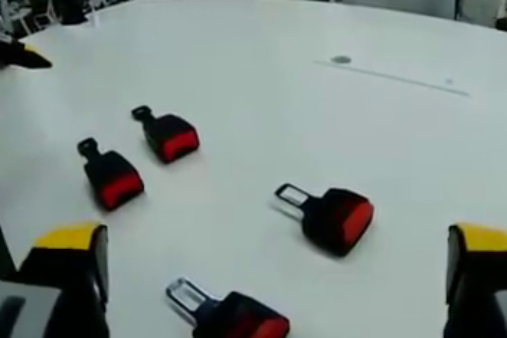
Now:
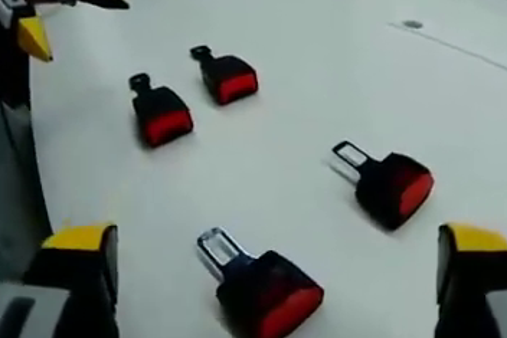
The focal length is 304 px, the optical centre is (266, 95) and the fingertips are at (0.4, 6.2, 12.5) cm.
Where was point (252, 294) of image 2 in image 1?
[224, 331]
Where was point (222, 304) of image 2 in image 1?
out of view
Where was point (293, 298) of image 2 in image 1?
[262, 329]
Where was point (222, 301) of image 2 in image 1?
out of view
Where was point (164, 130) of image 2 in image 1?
[118, 193]
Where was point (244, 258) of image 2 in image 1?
[211, 302]
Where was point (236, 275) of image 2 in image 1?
[207, 318]
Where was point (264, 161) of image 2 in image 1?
[213, 212]
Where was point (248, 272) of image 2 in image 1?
[217, 313]
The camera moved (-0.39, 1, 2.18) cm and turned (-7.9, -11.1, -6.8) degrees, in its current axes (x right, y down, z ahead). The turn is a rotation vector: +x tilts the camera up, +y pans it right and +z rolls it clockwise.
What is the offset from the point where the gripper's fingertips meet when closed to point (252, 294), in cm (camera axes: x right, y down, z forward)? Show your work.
Match in image 1: (224, 331)
Lens distortion: too large to triangulate
Depth ≈ 13.9 cm
Right of the camera ≈ -0.7 cm
Down from the camera ≈ 10.7 cm
Offset = (right, down, depth) - fingertips = (-0.7, 10.7, 13.9) - (0.4, 6.2, 12.5) = (-1.1, 4.5, 1.4) cm
Is that point where the fingertips would close? no
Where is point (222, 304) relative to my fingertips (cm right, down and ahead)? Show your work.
Match in image 1: out of view, so can't triangulate
Depth ≈ 14.3 cm
Right of the camera ≈ -2.5 cm
Down from the camera ≈ 11.9 cm
Offset = (right, down, depth) - fingertips = (-2.5, 11.9, 14.3) - (0.4, 6.2, 12.5) = (-2.9, 5.7, 1.8) cm
Is that point where the fingertips would close? no
